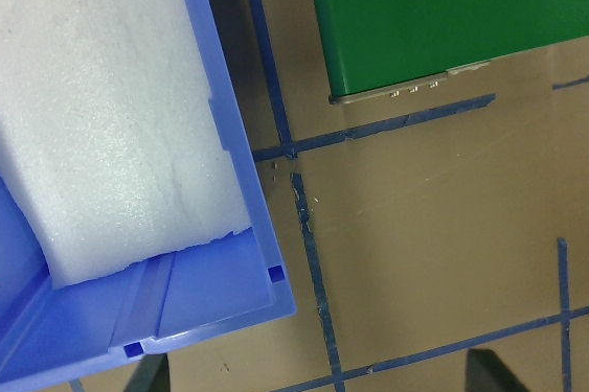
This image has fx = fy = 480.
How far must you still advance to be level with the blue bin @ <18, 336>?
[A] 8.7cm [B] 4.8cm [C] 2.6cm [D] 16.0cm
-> D
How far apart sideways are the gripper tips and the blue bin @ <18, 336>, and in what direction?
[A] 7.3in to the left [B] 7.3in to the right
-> A
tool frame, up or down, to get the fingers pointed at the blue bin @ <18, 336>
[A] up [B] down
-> B
